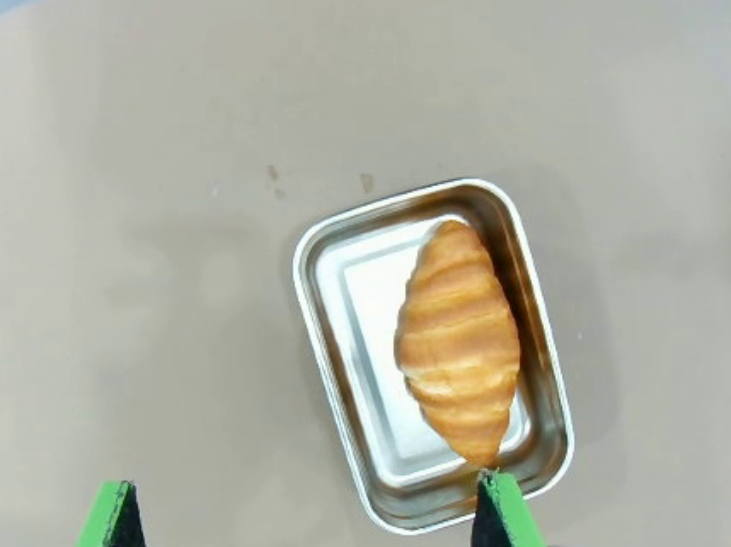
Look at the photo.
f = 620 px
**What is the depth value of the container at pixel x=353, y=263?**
36.9 centimeters

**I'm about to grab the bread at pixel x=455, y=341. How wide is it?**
7.0 centimeters

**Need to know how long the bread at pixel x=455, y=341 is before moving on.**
13.5 centimeters

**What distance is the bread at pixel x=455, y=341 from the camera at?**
33.1 centimeters

